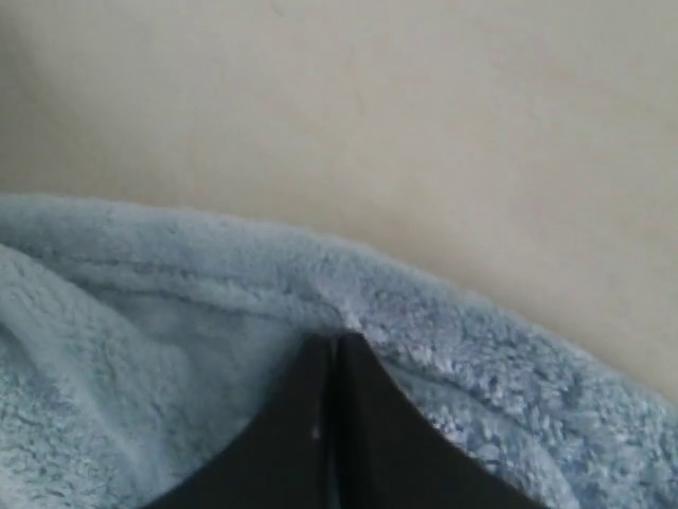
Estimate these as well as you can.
From this vantage point, how far off is the spot at pixel (28, 126)?
6.4 inches
is the camera less than 2 inches away from the spot at pixel (295, 285)
No
Camera-to-spot at pixel (599, 270) range?
4.6 inches
How far away from the viewer does the spot at pixel (558, 179) sit?
4.9 inches
Camera distance of the spot at pixel (595, 228)?
4.7 inches
